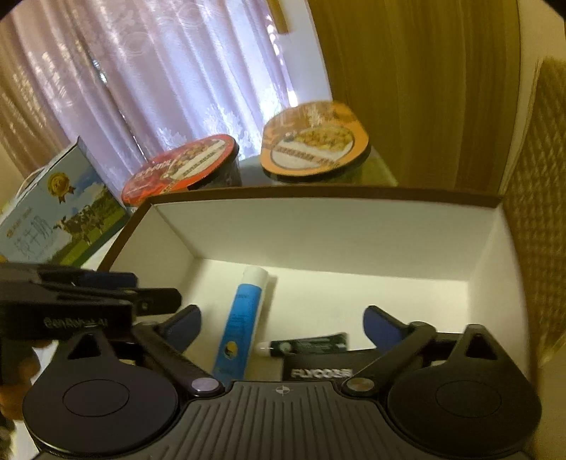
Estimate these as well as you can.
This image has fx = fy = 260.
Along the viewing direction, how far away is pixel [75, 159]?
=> approx. 32.5cm
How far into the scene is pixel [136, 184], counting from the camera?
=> approx. 35.0cm
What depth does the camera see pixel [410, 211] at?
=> approx. 17.0cm
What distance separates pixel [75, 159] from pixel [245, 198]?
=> approx. 35.2cm
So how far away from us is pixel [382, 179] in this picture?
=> approx. 32.1cm
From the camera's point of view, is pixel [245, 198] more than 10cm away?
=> yes
